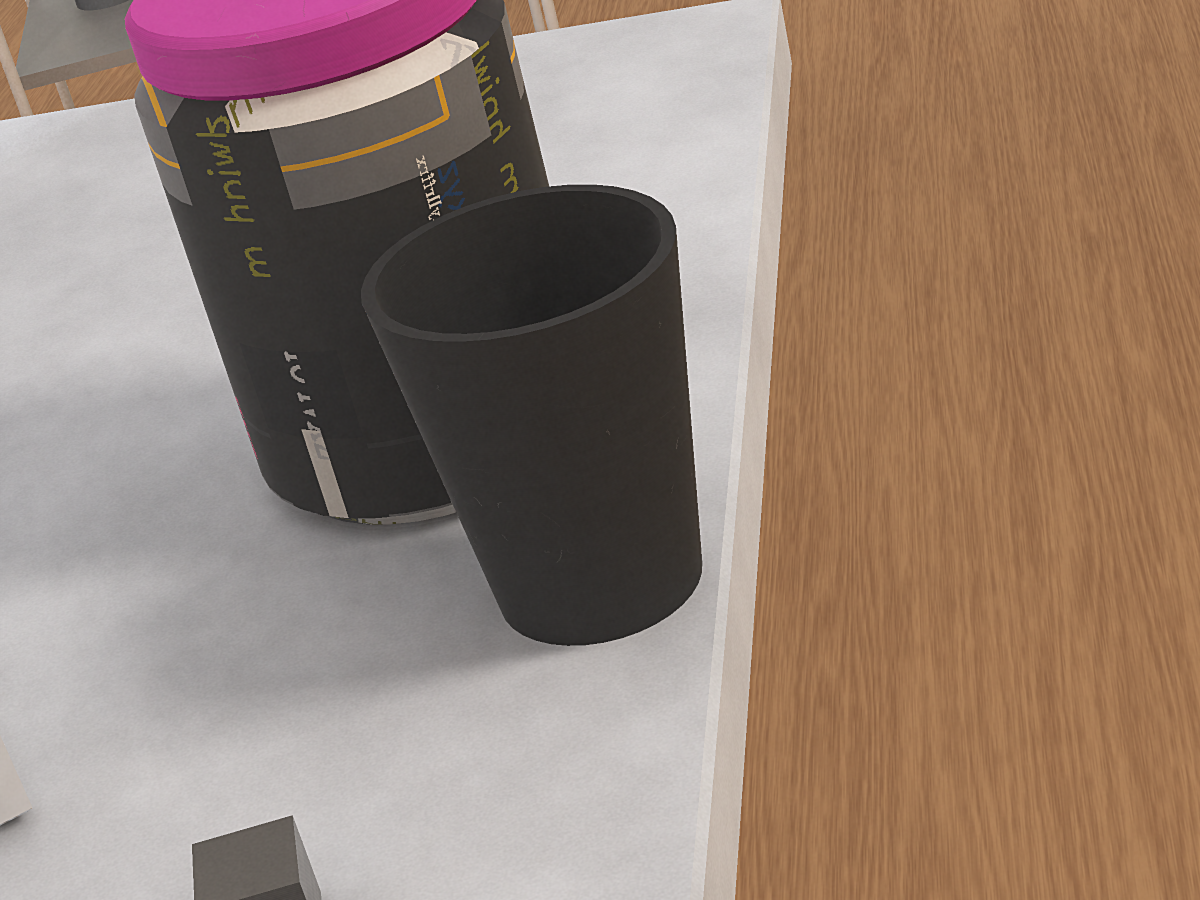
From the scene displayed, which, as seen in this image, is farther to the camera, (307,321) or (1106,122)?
(1106,122)

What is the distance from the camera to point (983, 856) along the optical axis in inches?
58.31

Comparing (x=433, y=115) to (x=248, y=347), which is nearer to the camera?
(x=433, y=115)

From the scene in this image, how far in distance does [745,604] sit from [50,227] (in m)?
0.34

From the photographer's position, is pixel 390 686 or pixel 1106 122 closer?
pixel 390 686

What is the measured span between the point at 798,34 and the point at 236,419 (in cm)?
224.3

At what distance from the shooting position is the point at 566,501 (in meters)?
0.46

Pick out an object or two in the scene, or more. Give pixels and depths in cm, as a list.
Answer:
- cup (553, 400): 44.3 cm

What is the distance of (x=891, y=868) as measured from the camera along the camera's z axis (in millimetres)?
1490

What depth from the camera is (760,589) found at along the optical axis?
5.871ft

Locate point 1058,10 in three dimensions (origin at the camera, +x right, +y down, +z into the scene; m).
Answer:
(0.544, -0.522, 2.656)

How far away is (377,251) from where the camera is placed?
49.8 cm

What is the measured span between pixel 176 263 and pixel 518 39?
172 millimetres

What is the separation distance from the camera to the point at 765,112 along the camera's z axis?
2.320 ft

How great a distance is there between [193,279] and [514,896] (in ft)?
1.05

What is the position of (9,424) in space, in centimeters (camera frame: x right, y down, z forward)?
(-16.7, -0.7, 63.2)

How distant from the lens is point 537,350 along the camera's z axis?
43.6cm

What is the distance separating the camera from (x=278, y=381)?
1.714 ft
